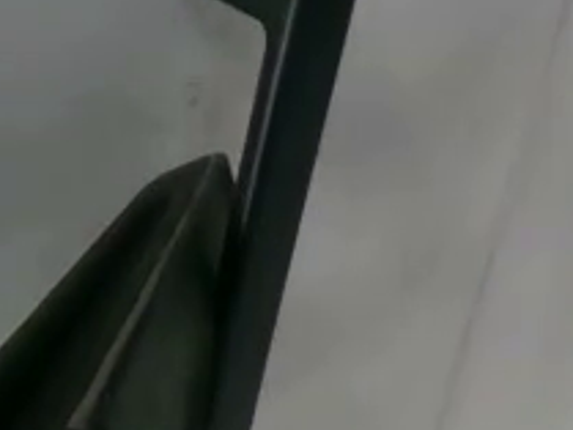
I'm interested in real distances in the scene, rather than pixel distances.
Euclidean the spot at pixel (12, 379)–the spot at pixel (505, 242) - 0.173m.
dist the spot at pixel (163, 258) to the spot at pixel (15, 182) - 0.031m.
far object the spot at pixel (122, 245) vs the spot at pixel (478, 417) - The spot at pixel (478, 417).
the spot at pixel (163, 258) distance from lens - 0.105m.
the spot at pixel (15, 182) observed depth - 0.127m.
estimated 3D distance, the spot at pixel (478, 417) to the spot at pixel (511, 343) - 0.026m.
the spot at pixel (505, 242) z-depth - 0.241m.
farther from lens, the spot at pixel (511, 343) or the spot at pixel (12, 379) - The spot at pixel (511, 343).
